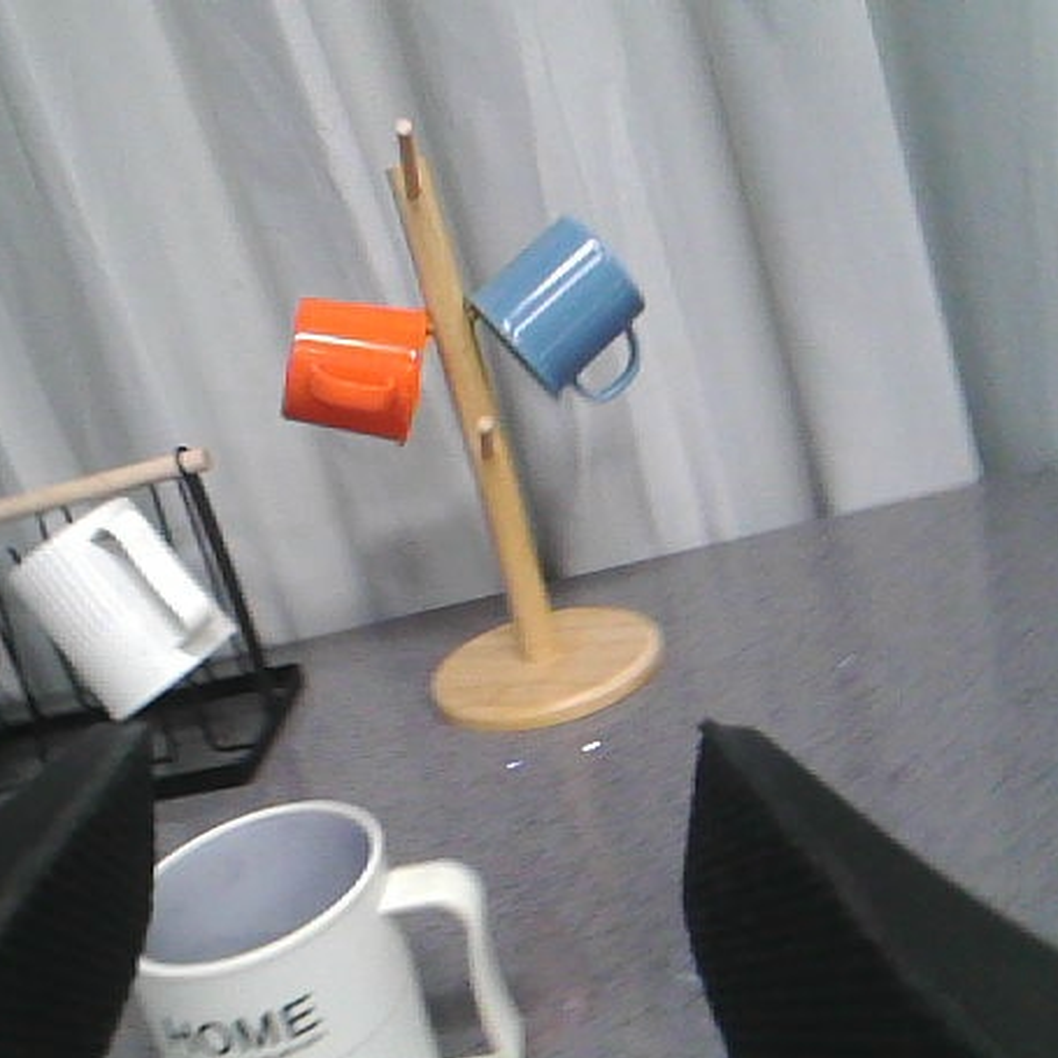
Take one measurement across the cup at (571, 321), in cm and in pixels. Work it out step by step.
Physical size ≈ 6.9 cm
Opposite edges: (524, 363), (627, 272)
Size in pixels = √((627 - 524)² + (363 - 272)²) = 137 px
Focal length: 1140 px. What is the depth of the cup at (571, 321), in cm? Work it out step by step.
Depth = focal length · physical size / size in pixels = 1140 · 6.9 / 137 = 57.4 cm
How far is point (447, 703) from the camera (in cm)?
64.2
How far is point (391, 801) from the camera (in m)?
0.572
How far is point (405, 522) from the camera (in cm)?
82.0
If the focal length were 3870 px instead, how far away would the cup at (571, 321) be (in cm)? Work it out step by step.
Depth = focal length · physical size / size in pixels = 3870 · 6.9 / 137 = 194.9 cm
